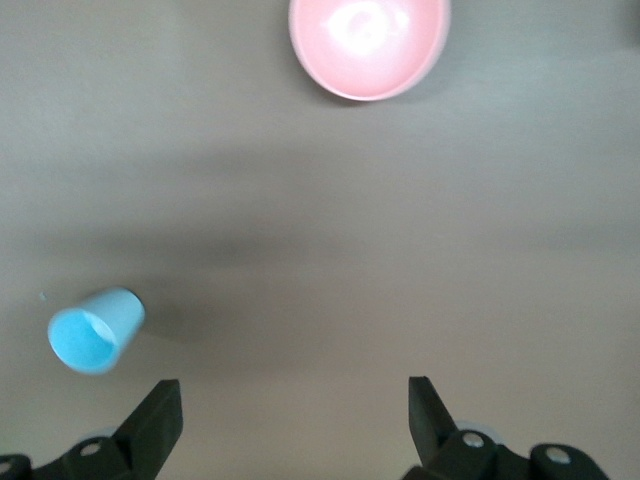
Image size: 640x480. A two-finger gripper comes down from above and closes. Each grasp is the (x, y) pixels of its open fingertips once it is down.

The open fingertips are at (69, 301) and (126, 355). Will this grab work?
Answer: Yes

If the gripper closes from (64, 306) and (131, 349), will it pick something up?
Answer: Yes

